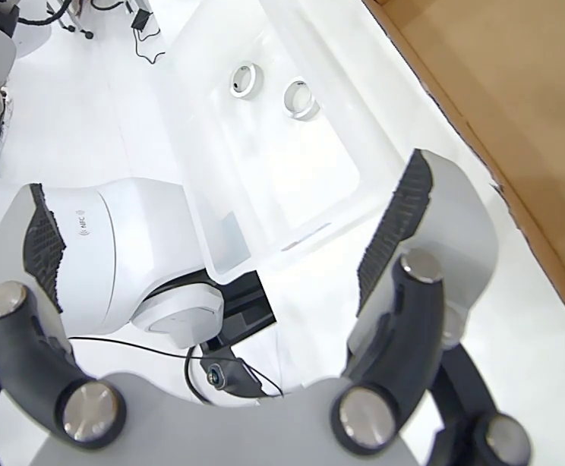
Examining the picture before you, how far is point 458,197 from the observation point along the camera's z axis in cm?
8.6

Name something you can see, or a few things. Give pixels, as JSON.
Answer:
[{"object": "clear plastic tray", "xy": [297, 240]}]

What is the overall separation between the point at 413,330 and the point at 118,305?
489mm

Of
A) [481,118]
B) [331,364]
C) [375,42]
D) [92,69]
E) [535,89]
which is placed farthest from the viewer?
[92,69]

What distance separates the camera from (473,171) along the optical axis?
1.017ft

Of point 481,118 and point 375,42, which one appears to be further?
point 375,42

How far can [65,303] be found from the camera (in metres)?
0.439

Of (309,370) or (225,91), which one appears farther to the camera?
(225,91)

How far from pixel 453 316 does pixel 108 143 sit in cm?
243.8

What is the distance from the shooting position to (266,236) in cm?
45.7

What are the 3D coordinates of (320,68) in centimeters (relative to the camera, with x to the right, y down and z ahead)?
(4.2, -18.3, 39.3)

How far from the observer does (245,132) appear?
1.547ft

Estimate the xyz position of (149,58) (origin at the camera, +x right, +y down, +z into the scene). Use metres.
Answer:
(-0.747, -0.956, 1.821)

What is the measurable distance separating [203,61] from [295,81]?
5.75 inches

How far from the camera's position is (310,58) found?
400 mm

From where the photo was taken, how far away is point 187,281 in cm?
56.5

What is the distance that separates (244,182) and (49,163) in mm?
3013

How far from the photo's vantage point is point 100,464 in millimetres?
54
